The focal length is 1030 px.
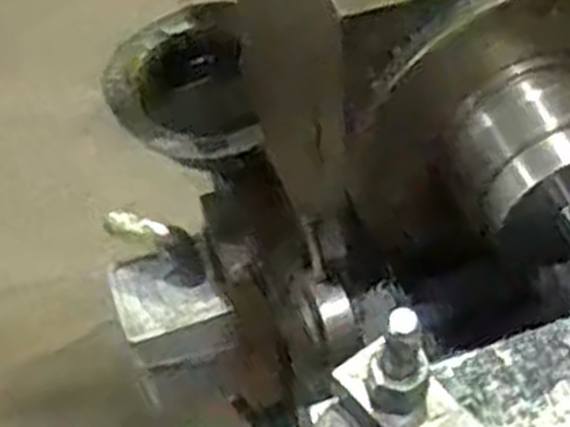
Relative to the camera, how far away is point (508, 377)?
1.291ft

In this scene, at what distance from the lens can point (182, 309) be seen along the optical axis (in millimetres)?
765

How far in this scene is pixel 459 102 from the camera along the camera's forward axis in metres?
0.42

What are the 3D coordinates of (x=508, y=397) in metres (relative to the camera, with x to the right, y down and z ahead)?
(0.087, 0.071, 0.389)

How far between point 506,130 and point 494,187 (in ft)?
0.08

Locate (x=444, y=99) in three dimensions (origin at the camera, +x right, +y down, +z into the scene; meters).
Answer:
(0.066, -0.047, 0.427)

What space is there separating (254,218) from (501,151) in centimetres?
34.3

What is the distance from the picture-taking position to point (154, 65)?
81.2cm

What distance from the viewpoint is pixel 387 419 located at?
34.4 centimetres

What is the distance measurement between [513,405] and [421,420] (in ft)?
0.19

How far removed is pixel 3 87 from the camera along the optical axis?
6.436 feet

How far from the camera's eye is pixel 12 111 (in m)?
1.94

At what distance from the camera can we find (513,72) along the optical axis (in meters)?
0.41

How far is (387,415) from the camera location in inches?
13.51

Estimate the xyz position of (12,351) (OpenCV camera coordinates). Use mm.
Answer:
(-460, 236, 1760)
